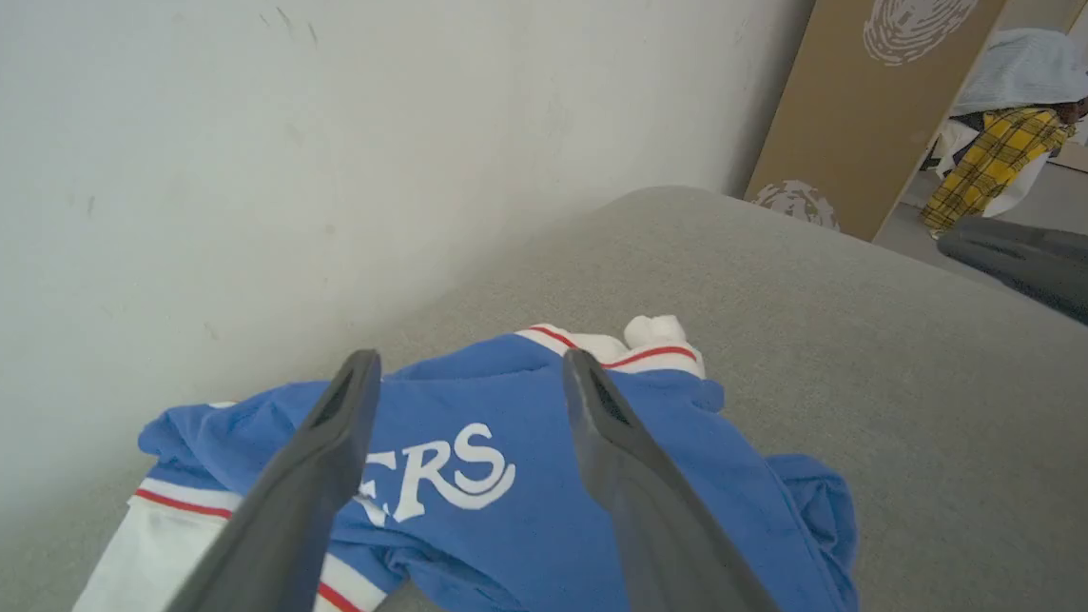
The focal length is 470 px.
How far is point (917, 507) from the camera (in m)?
0.24
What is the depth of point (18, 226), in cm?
27.3
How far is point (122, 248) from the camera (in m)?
0.32
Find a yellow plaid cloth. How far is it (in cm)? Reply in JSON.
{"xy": [994, 160], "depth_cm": 100.5}
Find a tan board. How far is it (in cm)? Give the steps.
Pixel: (872, 88)
Opposite edges: (799, 50), (949, 106)
Size in the image = sqrt((949 - 799)^2 + (106 - 50)^2) = 160 px
True size: about 24.1 cm
Distance from the camera = focal length * true size / size in the image = 470 * 24.1 / 160 = 70.8 cm
